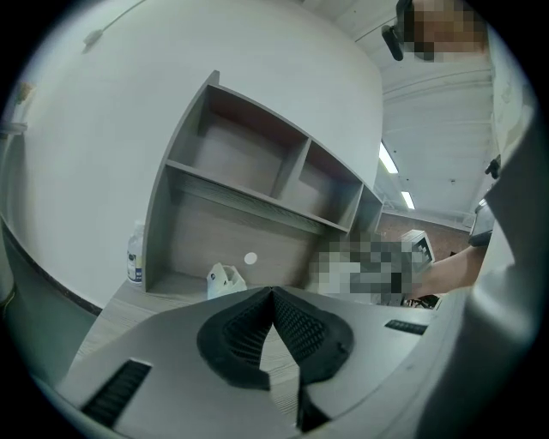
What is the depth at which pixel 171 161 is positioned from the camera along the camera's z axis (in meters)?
0.224

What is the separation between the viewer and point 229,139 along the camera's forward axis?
381 mm

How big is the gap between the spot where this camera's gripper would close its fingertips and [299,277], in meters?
0.588

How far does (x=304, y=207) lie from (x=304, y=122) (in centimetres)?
37.6

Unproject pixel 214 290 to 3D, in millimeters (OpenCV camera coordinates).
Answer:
(-192, 220, 344)

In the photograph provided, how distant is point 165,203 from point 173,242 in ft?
0.487

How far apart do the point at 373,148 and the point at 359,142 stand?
18.7cm

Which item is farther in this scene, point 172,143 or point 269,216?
point 269,216

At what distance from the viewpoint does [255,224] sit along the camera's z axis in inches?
18.62

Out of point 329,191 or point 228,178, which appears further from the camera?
point 329,191

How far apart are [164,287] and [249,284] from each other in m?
0.321

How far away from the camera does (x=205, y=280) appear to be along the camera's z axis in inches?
16.24

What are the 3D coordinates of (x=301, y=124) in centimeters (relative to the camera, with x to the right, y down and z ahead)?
(10.5, -40.3, 47.8)

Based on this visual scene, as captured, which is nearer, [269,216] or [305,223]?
[269,216]

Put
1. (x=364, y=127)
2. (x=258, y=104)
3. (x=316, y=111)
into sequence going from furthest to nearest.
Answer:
1. (x=364, y=127)
2. (x=316, y=111)
3. (x=258, y=104)

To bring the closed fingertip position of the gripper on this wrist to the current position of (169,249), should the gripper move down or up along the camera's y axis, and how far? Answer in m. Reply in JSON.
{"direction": "down", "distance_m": 0.053}

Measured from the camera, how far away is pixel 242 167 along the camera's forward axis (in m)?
0.419

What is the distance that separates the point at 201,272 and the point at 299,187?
507 millimetres

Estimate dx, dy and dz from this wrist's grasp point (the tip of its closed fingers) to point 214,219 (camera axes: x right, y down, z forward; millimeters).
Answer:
(-217, -49, 302)

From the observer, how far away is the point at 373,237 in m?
0.630

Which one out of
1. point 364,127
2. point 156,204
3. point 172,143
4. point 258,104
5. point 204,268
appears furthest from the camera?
point 364,127

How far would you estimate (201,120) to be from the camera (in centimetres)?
30.3

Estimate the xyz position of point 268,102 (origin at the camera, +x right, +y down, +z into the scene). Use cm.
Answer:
(-3.2, -46.2, 41.0)

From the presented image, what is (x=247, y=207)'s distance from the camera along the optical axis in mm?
438

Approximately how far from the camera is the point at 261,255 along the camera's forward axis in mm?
510

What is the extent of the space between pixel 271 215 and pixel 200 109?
0.407 m

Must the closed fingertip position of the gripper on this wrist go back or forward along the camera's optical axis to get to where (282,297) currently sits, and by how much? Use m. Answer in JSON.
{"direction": "back", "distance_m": 0.029}
